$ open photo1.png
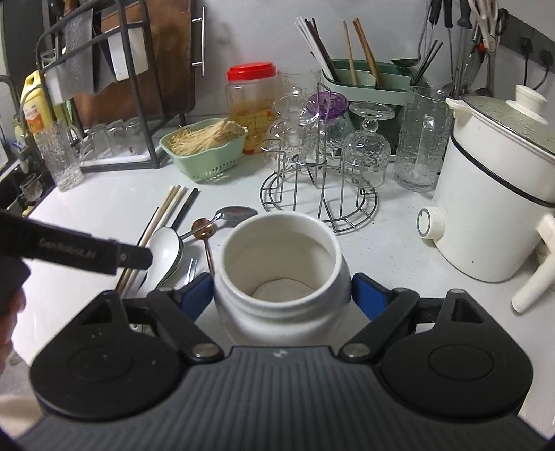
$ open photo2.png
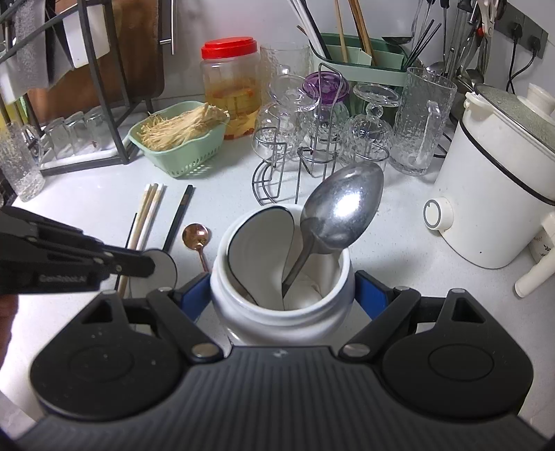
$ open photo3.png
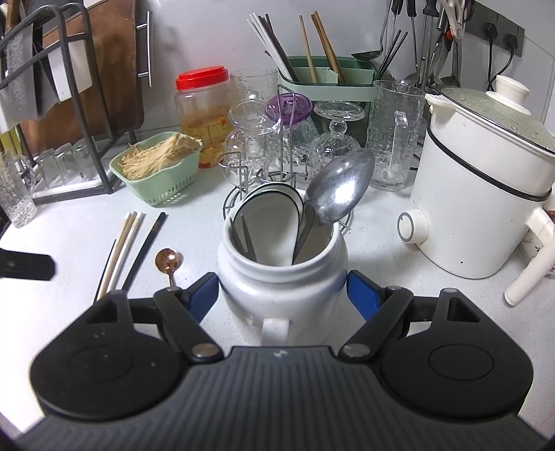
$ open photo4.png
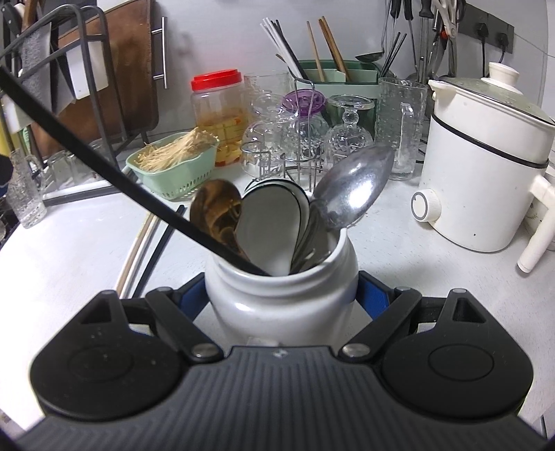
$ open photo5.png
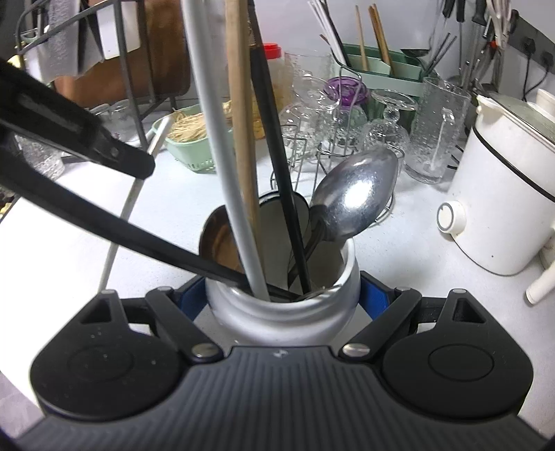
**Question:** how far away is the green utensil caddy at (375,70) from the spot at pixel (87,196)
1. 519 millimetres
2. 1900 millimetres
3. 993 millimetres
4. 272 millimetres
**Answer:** 1

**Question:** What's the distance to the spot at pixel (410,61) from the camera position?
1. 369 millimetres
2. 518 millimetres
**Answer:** 1

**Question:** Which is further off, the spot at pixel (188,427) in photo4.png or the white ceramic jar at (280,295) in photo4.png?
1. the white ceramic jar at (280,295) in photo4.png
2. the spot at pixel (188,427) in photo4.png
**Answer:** 1

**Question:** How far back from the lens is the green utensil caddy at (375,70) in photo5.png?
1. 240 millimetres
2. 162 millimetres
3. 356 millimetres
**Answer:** 3

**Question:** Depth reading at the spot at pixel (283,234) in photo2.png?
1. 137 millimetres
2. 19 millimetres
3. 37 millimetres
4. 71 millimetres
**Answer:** 1

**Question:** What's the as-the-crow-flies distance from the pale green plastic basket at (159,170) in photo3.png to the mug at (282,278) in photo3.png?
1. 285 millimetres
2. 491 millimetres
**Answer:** 1

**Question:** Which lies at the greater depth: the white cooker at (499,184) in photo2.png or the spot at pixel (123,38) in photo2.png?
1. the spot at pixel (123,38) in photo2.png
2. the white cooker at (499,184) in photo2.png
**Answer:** 1

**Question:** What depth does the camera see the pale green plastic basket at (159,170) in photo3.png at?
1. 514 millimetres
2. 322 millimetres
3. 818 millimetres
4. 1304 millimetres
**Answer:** 2

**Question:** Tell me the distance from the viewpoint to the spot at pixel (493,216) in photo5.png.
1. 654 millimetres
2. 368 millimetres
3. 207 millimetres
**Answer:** 3

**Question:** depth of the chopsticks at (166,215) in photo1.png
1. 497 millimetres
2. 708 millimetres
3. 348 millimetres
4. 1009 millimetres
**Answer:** 3

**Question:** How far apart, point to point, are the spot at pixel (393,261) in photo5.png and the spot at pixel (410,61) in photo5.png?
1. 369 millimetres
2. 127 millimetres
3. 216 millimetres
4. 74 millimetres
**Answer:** 1

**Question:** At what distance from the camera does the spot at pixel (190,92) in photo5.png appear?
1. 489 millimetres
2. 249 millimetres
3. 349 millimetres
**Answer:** 1

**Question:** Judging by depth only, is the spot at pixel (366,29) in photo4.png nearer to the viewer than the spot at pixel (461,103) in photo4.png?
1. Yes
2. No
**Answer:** 2

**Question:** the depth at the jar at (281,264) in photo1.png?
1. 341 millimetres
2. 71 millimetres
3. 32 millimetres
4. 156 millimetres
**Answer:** 4

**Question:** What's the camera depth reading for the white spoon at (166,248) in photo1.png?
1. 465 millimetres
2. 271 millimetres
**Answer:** 2

